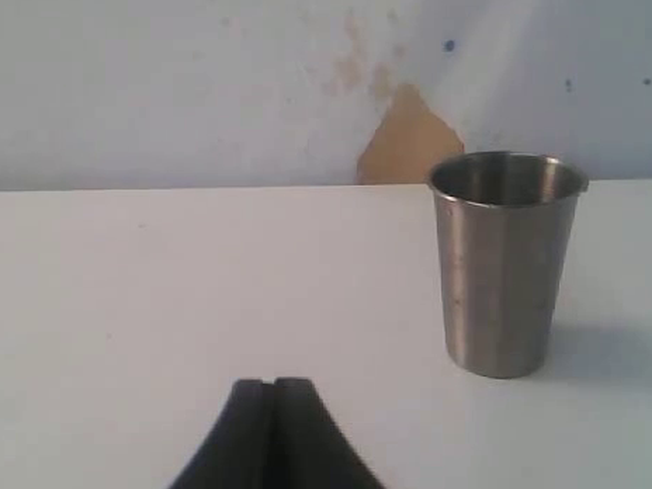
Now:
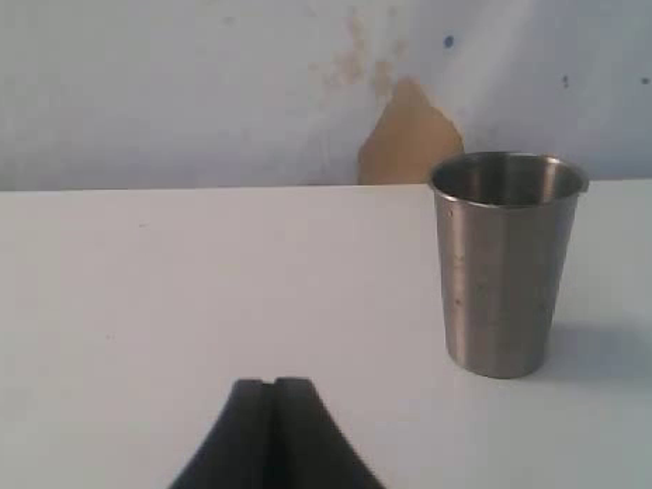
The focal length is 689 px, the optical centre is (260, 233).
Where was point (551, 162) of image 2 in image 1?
[551, 162]
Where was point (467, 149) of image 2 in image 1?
[467, 151]
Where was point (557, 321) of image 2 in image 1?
[556, 320]
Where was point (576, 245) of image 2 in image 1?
[576, 247]
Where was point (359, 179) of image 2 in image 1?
[358, 181]
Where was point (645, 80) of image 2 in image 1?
[647, 81]
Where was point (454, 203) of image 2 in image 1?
[453, 202]
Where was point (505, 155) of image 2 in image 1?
[505, 155]
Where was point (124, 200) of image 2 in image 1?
[123, 202]
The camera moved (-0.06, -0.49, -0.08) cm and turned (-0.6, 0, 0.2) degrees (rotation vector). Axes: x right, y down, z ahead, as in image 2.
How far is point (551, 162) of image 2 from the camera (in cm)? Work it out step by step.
Same point in image 1: (551, 162)
Lens distortion: small
Without the rotation = (551, 162) rotated by (0.6, 0, -0.2) degrees = (551, 154)
Disparity in y = 154 - 162 = -8 px, too small to triangulate
Depth: about 42.5 cm
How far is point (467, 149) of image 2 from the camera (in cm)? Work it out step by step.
Same point in image 1: (467, 151)
Lens distortion: small
Without the rotation = (467, 151) rotated by (0.6, 0, -0.2) degrees = (467, 143)
Disparity in y = 143 - 149 = -6 px, too small to triangulate
Depth: about 74.0 cm
